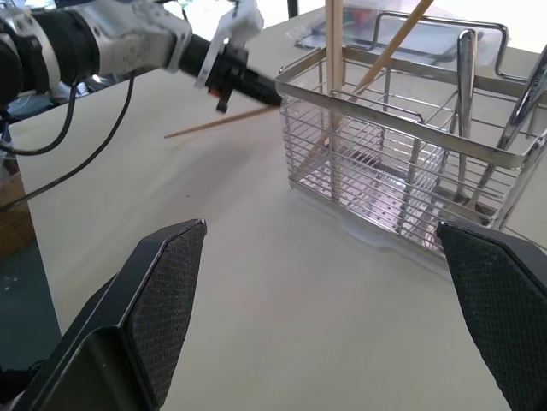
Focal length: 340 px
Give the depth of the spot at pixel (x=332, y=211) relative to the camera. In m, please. The depth is 0.365 m.
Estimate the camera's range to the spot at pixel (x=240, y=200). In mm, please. Approximately 395 mm.
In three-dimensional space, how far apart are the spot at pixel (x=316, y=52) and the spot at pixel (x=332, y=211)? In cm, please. About 16.0 cm.
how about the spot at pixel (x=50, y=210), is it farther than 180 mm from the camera Yes.
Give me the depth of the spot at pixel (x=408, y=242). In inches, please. The spot at pixel (x=408, y=242) sits about 12.5 in away.
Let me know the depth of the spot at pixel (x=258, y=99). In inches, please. Estimated at 16.9 in.
